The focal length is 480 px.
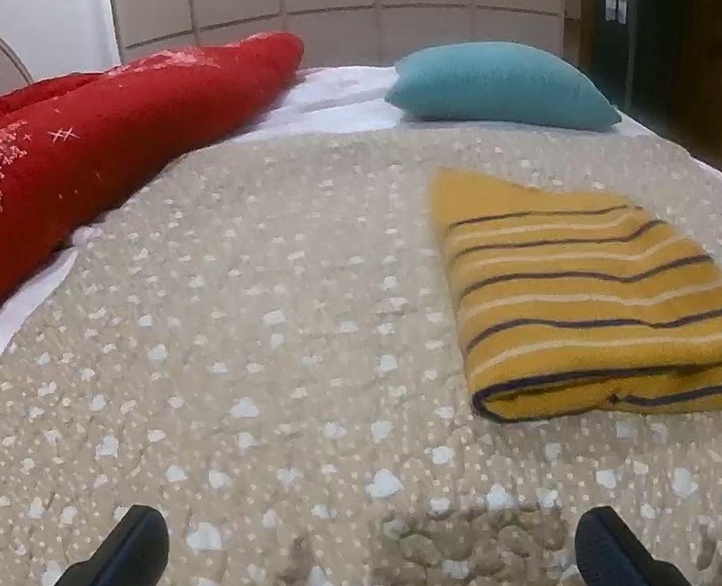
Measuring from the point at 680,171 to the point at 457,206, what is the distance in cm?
47.3

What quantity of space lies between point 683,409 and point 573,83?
720mm

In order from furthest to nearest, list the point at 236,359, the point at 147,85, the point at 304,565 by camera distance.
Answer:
the point at 147,85, the point at 236,359, the point at 304,565

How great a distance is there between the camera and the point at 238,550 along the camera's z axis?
19.9 cm

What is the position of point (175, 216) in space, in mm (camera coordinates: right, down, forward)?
(-218, -96, 537)

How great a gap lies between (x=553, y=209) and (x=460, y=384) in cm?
17.9

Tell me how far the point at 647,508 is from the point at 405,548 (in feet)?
0.425

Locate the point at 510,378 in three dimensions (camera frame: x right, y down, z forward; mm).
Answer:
(79, 44, 243)

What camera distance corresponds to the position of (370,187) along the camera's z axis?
0.576 metres

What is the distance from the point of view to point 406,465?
0.781ft

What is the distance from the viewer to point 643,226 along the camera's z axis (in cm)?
31.6

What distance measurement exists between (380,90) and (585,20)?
234.1 cm

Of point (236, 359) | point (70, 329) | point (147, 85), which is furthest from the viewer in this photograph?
point (147, 85)

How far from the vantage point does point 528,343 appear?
0.255 metres

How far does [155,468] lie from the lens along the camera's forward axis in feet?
0.800

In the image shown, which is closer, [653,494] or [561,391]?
[653,494]

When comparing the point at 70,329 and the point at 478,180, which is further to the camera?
the point at 478,180

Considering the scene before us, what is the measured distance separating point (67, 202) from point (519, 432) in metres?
0.547

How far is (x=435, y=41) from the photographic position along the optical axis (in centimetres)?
200.5

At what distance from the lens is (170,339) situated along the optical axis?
34.9 cm

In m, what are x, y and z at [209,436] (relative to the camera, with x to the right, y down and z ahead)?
(-0.089, 0.082, 0.264)

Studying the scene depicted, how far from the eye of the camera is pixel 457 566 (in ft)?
0.616
